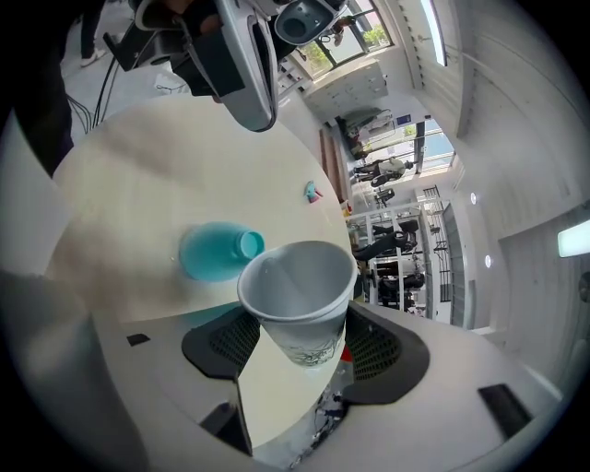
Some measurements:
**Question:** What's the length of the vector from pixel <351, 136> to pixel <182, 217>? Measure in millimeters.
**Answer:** ~4791 mm

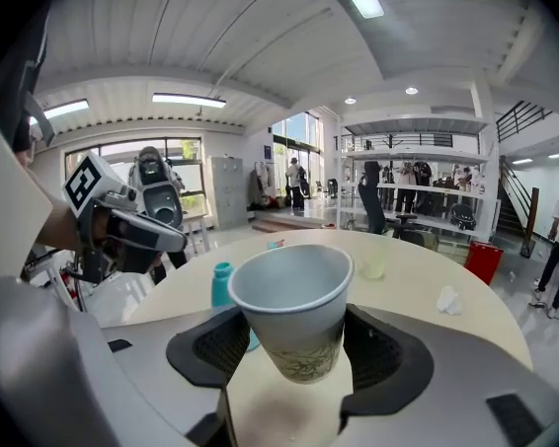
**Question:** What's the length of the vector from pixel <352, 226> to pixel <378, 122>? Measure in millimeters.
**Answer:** ~1551 mm

